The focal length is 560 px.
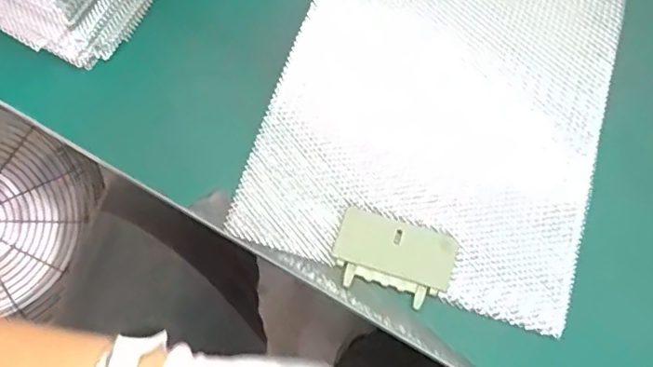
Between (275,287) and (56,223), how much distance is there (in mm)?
419

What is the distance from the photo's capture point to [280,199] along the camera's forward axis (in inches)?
16.61

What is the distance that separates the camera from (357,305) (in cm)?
40.2

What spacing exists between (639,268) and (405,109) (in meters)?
0.212

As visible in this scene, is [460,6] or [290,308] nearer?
[460,6]

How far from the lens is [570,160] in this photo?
41.7 centimetres

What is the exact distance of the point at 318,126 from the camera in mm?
436

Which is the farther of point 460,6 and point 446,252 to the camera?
point 460,6

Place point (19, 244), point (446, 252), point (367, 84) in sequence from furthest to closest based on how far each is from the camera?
point (19, 244) > point (367, 84) > point (446, 252)

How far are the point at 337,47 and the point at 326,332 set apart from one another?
2.397 ft

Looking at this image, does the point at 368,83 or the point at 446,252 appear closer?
the point at 446,252

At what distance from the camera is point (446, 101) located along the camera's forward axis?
443 mm

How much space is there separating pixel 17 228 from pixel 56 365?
0.678 m

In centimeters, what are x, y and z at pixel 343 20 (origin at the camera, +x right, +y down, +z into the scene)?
(1.4, -13.5, 46.3)

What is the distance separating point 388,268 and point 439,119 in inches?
4.95

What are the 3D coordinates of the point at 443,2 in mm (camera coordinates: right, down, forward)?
(99, -154, 473)

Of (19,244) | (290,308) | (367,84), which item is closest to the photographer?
(367,84)

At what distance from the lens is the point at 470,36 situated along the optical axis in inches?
18.13

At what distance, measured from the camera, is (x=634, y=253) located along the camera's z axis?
41.8cm

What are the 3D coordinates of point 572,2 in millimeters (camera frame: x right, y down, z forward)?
(209, -153, 472)

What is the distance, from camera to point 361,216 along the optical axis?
0.414 metres

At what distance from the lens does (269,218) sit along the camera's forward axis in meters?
0.420

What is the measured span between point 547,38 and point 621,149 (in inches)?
4.25
